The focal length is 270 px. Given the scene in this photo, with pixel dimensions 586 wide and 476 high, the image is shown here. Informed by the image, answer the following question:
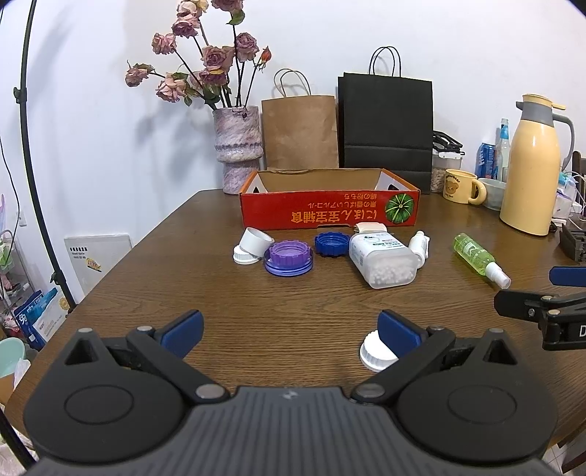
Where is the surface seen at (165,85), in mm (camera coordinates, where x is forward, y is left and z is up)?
(502, 290, 365)

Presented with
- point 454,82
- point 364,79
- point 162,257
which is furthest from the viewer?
point 454,82

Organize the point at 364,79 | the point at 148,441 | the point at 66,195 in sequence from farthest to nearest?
1. the point at 66,195
2. the point at 364,79
3. the point at 148,441

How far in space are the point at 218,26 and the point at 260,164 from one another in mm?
475

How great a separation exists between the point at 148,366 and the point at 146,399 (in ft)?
0.079

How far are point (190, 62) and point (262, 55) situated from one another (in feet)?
1.125

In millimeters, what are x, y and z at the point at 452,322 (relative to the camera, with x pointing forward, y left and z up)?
(246, -172, -83)

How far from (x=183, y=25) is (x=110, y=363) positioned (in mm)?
639

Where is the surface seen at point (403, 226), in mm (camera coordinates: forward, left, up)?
(485, -212, 34)

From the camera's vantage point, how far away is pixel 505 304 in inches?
5.49

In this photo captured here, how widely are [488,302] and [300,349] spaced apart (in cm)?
23.6

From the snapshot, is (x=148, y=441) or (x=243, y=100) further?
(x=243, y=100)

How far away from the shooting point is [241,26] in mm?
611

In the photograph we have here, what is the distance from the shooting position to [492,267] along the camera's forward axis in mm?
293

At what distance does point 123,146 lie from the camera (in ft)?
2.546

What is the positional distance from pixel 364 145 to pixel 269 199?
351 millimetres

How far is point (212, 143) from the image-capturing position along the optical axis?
77.7 centimetres

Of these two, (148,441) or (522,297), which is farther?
(522,297)

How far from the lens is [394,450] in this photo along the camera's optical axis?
0.126 feet

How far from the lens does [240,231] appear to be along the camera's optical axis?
1.616ft

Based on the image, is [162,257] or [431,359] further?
[162,257]

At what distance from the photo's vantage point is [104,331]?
0.247m

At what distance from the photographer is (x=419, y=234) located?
0.394 metres
